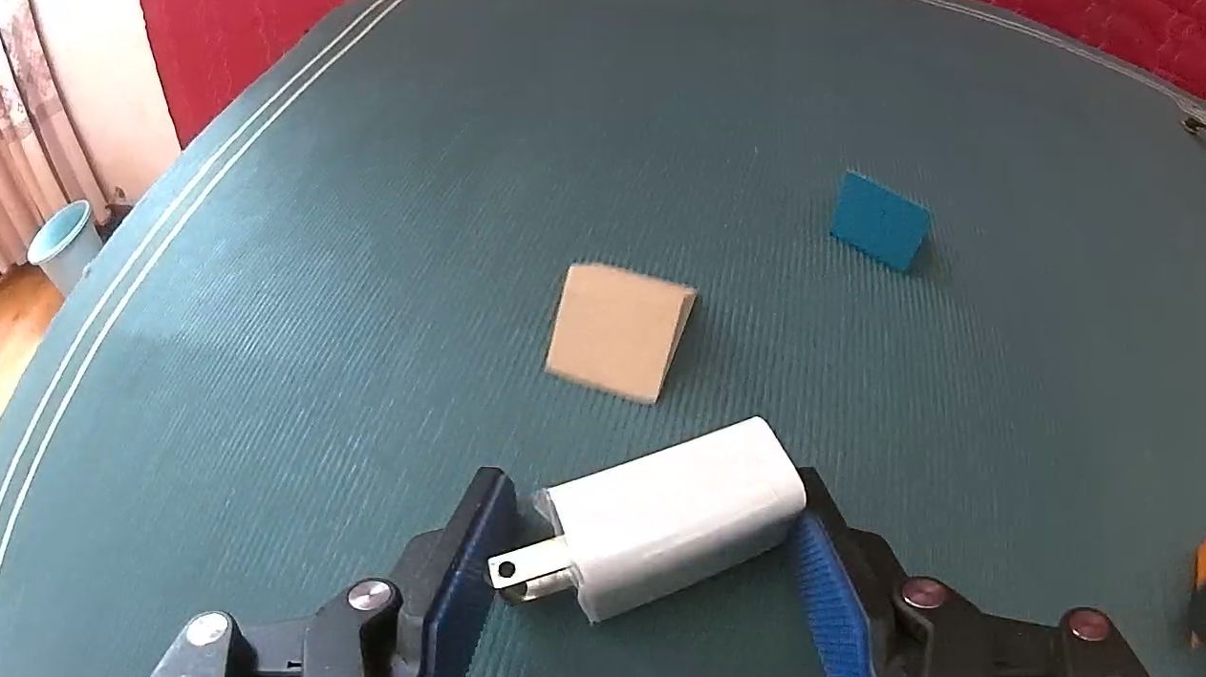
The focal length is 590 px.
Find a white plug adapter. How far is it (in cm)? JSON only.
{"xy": [678, 530], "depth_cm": 9.0}
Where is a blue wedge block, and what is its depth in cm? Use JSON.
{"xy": [878, 234], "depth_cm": 17.2}
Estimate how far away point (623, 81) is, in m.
0.240
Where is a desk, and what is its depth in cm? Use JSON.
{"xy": [362, 277], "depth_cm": 16.4}
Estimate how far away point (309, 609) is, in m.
0.103
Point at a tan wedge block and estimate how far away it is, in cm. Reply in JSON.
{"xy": [620, 344], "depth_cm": 13.9}
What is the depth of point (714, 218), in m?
0.186
